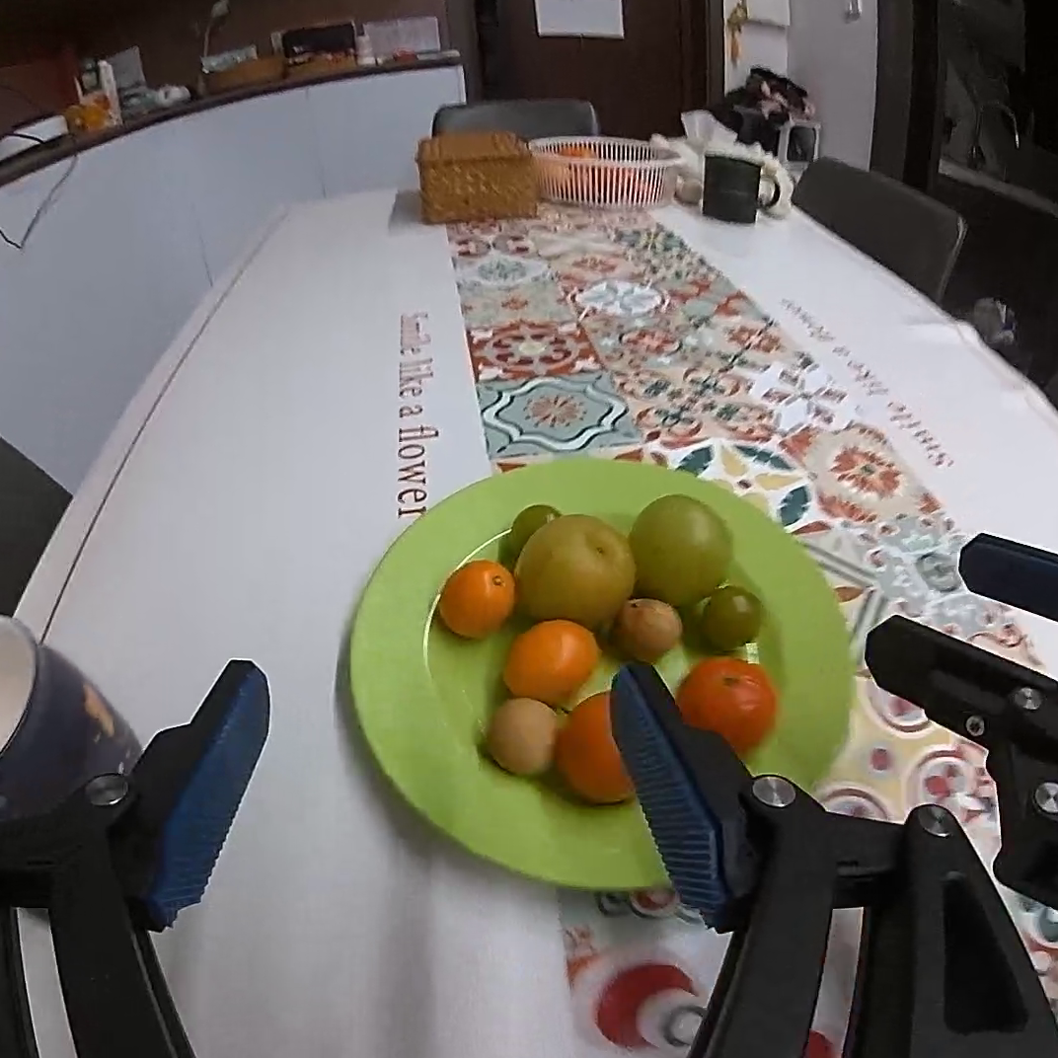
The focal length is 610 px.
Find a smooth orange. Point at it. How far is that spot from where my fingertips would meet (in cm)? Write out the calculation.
Where the fingertips would meet: pixel (438, 673), depth ≈ 13.1 cm
Smooth orange: pixel (553, 656), depth ≈ 22.0 cm
Forward = object depth - fingertip depth = 22.0 - 13.1 = 8.9 cm
Right of the fingertips ≈ 4.3 cm
Down from the fingertips ≈ 1.8 cm
Distance = sqrt(forward^2 + right^2 + down^2) = sqrt(8.9^2 + 4.3^2 + 1.8^2) = 10.0 cm
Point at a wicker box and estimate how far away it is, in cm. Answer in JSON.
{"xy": [471, 176], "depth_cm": 71.3}
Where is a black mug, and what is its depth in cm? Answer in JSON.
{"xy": [733, 180], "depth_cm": 68.3}
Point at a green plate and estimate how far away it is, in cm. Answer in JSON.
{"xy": [426, 688], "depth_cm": 23.7}
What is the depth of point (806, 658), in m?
0.22
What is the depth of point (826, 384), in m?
0.40
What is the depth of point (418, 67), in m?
1.42
